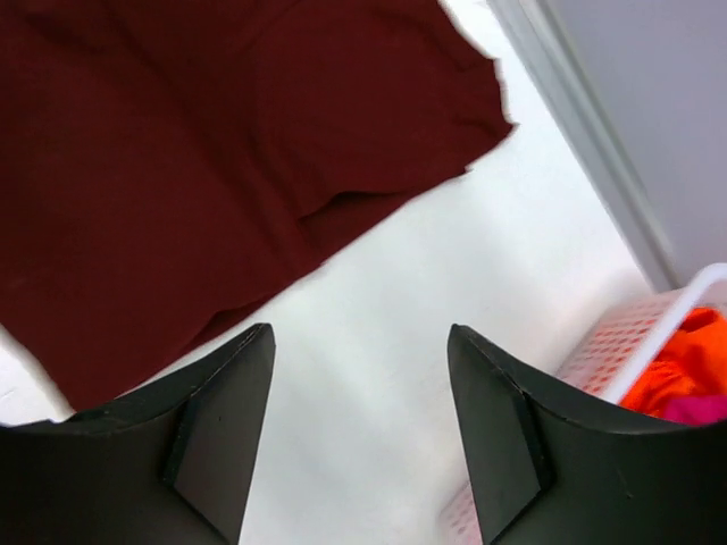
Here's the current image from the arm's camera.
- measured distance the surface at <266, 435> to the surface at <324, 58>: 29.2 cm
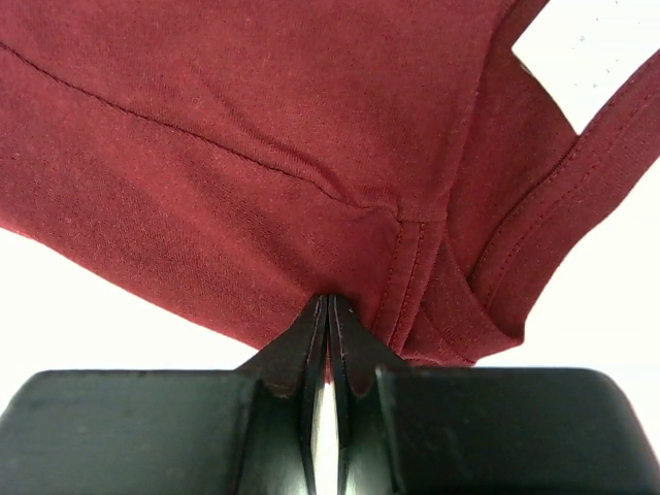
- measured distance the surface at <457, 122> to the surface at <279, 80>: 4.9 cm
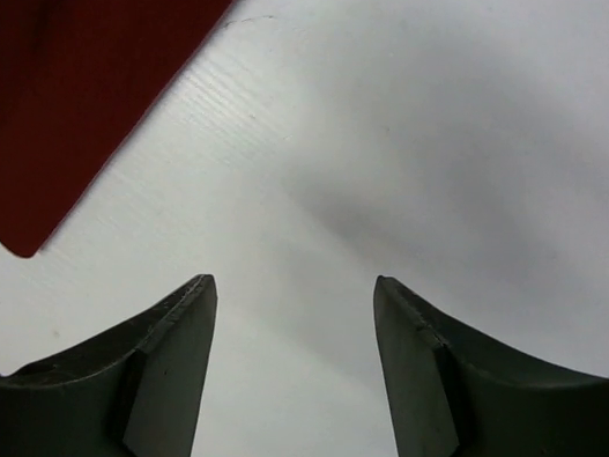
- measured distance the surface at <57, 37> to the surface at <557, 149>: 20.2 cm
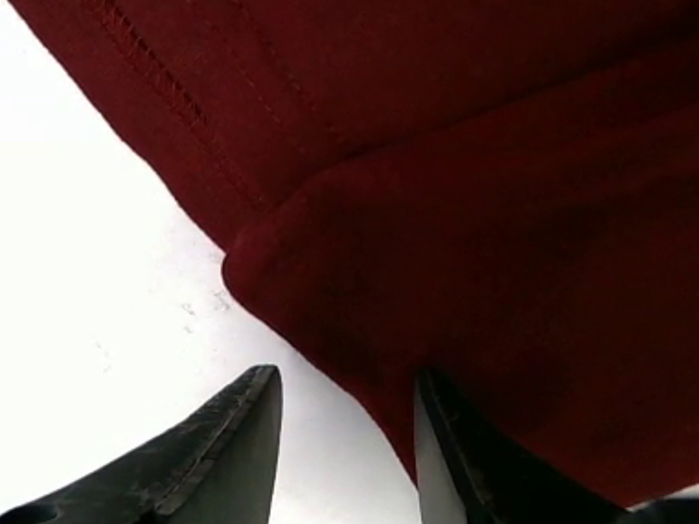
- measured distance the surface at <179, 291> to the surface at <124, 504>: 8.8 cm
